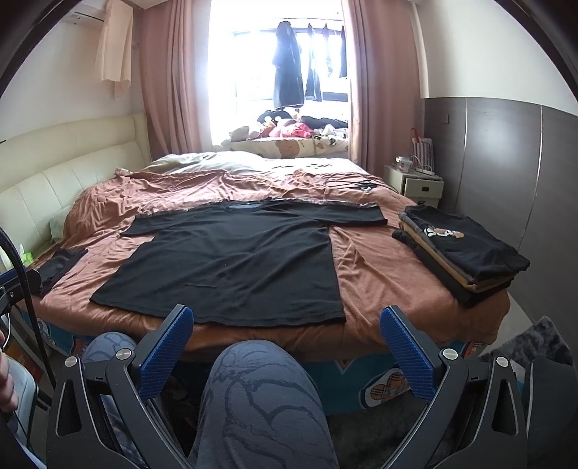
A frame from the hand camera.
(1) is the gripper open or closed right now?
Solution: It's open, with a wide gap between the blue fingertips.
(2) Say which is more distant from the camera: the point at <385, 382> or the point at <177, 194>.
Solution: The point at <177, 194>
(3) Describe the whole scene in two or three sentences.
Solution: A bedroom seen through a wide-angle lens, with a dark long-sleeved top laid flat on a bed covered in coppery fabric and a stack of folded dark clothes on the right. Behind the bed is a bright window with pink curtains, hanging garments and a pile of clothes below it. Black gripper parts with blue fingertips are in the foreground, along with someone's knees in blue-grey fabric.
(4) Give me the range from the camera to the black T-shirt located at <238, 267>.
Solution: 0.516 meters
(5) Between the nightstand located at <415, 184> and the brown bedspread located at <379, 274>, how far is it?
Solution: 1.388 meters
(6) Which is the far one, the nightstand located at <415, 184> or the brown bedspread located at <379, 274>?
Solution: The nightstand
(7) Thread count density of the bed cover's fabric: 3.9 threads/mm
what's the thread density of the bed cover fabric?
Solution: The bed cover fabric has 3.9 threads/mm.
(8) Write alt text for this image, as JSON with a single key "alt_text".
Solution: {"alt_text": "Wide-angle view of a bedroom with a dark long-sleeved shirt spread out on a bed and blue-tipped gripper fingers in the foreground"}
